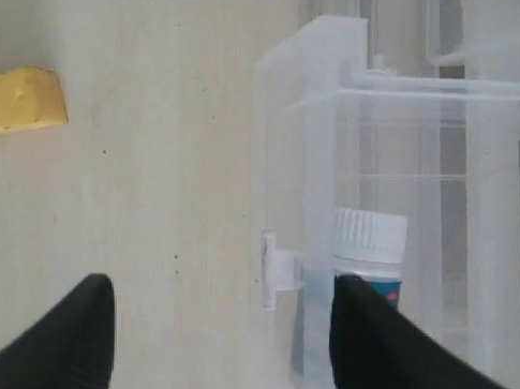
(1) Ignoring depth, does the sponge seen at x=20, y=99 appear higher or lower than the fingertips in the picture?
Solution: Higher
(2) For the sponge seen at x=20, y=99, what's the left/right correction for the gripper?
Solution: 0.119 m to the left
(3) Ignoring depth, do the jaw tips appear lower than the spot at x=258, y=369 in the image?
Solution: No
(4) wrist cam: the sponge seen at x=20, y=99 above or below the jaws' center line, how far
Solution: 0.004 m up
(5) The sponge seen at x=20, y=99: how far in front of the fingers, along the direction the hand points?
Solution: Around 0.200 m
